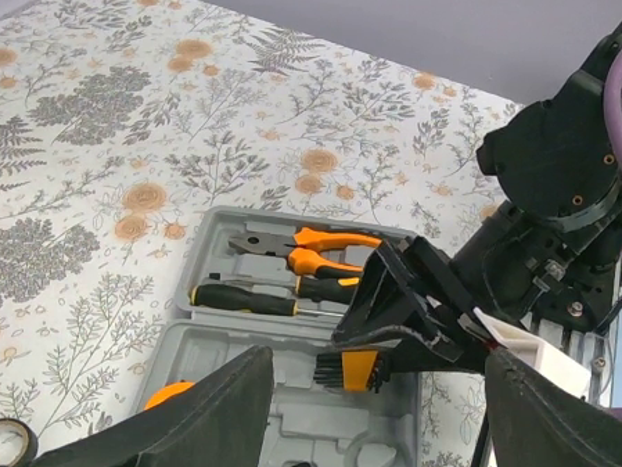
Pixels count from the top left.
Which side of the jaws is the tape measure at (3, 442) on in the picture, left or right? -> left
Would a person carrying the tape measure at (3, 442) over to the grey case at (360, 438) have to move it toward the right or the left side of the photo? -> right
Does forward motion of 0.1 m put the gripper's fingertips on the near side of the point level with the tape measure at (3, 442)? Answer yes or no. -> no
